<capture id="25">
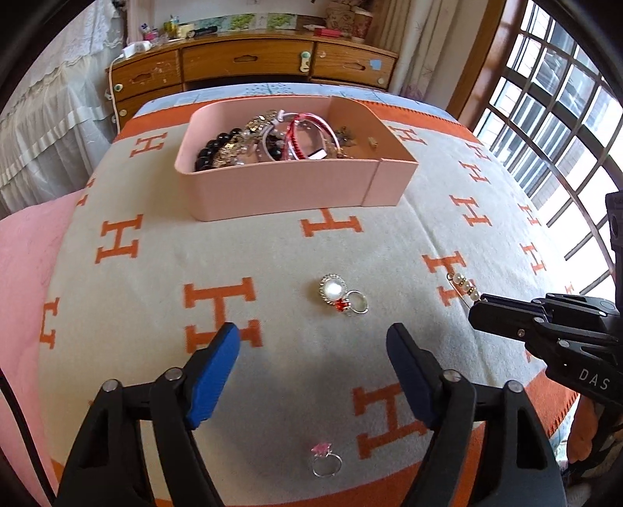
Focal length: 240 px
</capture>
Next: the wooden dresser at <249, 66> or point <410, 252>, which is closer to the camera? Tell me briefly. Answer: Point <410, 252> is closer.
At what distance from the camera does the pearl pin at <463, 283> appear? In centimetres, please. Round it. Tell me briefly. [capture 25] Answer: Depth: 17 cm.
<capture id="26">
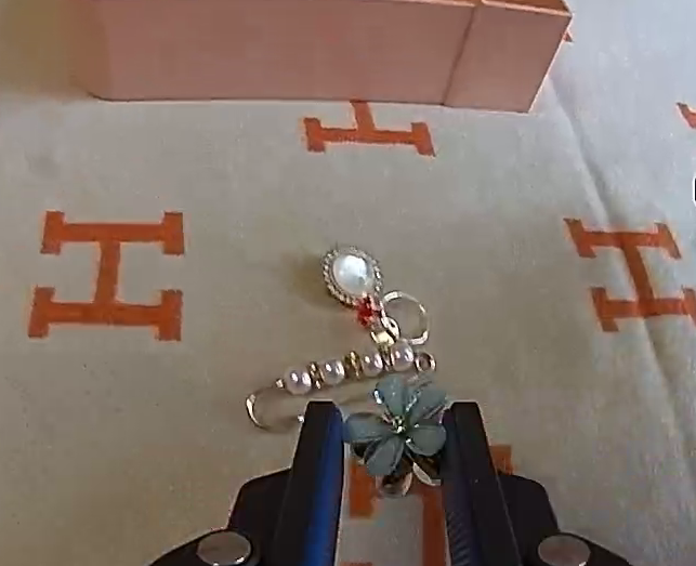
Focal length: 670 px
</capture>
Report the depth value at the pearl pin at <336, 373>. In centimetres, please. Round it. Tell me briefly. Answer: 18 cm or so.
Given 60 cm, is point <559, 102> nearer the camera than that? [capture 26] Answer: Yes.
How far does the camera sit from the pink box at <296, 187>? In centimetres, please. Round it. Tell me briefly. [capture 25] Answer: It's about 16 cm away.
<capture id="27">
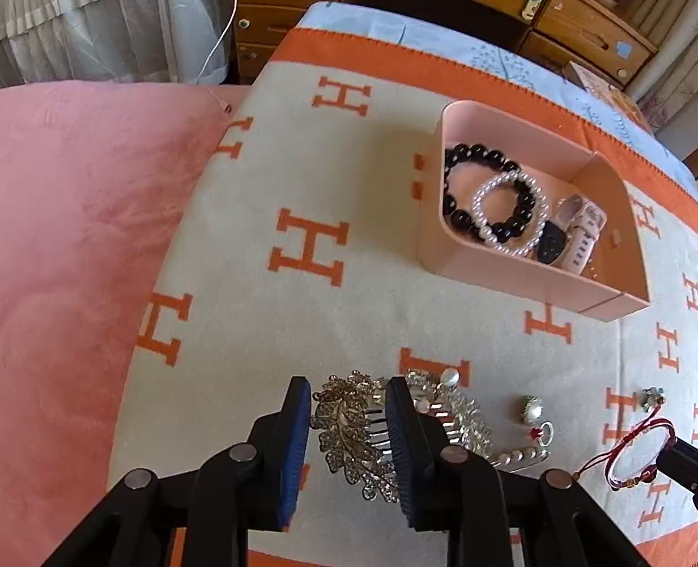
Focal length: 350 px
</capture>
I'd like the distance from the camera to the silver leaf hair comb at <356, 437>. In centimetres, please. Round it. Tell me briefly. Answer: 13 cm, roughly.
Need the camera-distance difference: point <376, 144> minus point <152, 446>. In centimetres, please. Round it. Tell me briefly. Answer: By about 9 cm.
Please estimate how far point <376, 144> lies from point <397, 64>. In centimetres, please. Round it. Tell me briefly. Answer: approx 12 cm
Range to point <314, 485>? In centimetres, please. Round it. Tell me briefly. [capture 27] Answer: About 17 cm from the camera.
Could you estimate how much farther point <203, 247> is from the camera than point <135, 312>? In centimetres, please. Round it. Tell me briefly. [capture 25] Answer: 3 cm farther.
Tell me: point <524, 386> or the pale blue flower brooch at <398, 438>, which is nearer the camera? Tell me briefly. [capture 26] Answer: Going with the pale blue flower brooch at <398, 438>.
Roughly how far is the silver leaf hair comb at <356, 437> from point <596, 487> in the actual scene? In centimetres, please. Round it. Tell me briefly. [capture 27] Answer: ~21 cm
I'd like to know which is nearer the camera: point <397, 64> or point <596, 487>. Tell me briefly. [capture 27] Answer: Point <596, 487>, it seems.
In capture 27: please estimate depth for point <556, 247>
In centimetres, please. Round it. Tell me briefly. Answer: Point <556, 247> sits about 23 cm away.
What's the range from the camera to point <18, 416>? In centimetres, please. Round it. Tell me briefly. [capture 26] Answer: Roughly 16 cm.
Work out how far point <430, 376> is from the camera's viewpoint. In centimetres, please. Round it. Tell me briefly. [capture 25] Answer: 7 cm.
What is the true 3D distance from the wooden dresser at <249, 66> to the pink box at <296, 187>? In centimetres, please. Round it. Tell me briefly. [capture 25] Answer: They're about 86 cm apart.
